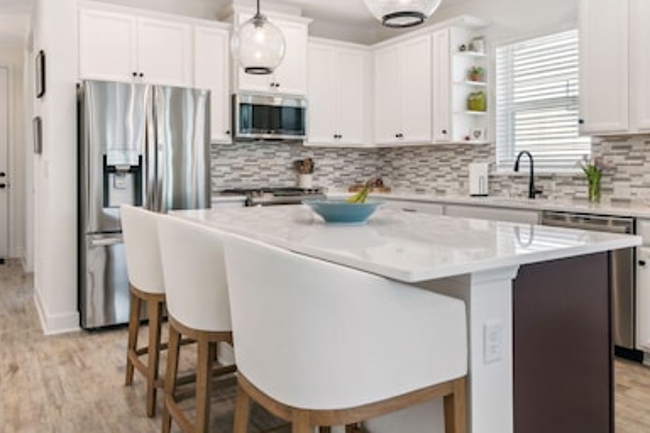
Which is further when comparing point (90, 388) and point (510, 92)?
point (510, 92)

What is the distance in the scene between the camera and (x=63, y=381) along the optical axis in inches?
116

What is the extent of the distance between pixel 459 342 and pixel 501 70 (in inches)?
142

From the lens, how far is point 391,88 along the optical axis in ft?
16.9

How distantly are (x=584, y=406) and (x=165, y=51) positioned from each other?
12.7 feet

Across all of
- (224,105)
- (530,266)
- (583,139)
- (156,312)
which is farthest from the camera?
(224,105)

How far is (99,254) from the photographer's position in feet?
12.3

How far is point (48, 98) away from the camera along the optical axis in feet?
12.3

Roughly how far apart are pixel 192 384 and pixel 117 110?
202cm

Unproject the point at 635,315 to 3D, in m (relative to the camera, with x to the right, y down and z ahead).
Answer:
(1.76, 0.56, 3.03)

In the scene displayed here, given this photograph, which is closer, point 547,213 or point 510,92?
point 547,213

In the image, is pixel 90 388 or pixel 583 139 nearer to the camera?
pixel 90 388

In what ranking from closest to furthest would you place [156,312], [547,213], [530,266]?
[530,266] → [156,312] → [547,213]

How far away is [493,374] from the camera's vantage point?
155 cm

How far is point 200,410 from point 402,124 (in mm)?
3712

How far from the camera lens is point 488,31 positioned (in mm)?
4559

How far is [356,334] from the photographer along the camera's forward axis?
1278 mm

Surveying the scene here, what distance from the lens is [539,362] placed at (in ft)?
5.54

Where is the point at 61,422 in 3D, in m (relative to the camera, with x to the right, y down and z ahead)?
(-1.16, 0.90, 2.47)

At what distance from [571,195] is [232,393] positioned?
283 centimetres

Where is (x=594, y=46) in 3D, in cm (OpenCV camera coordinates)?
(176, -111, 335)

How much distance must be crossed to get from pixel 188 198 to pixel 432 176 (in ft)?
7.91

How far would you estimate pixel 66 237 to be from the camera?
3.81m
